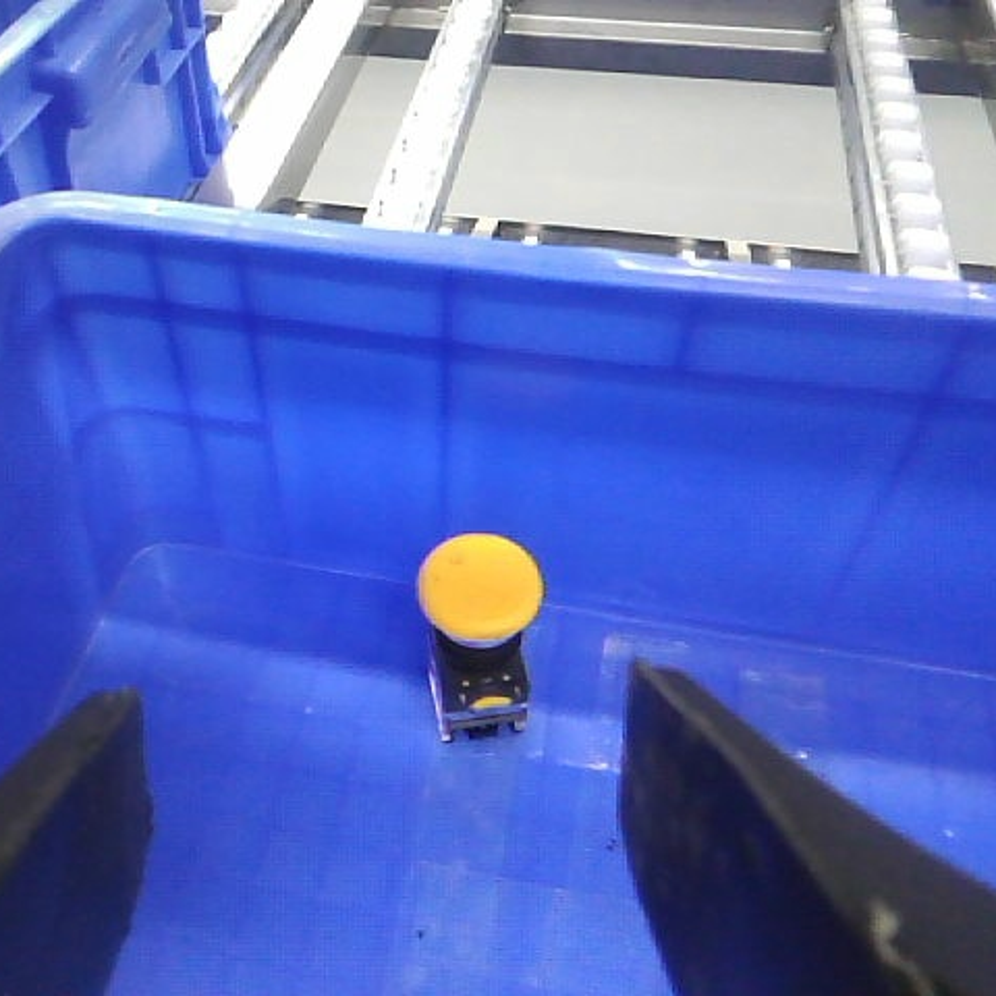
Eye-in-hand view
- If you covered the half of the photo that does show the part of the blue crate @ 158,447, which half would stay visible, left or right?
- right
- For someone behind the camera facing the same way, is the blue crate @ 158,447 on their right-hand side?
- no
